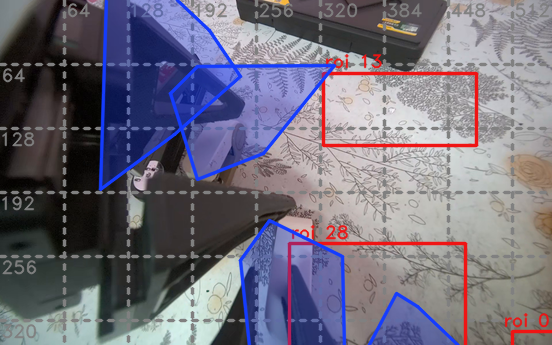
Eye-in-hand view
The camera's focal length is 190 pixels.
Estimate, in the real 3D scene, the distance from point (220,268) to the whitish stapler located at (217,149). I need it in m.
Close to 0.08 m.

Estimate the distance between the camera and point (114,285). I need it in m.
Somewhere near 0.05 m.

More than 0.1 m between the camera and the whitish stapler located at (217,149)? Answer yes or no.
Yes.

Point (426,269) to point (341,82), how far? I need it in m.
That's roughly 0.17 m.

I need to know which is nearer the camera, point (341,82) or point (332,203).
Closer: point (332,203)

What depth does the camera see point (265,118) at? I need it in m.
I'd say 0.20 m.

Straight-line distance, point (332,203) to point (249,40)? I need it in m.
My estimate is 0.23 m.

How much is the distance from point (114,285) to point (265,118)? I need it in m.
I'd say 0.18 m.

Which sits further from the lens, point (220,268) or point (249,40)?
The farther one is point (249,40).

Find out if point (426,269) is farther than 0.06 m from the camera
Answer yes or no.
Yes.

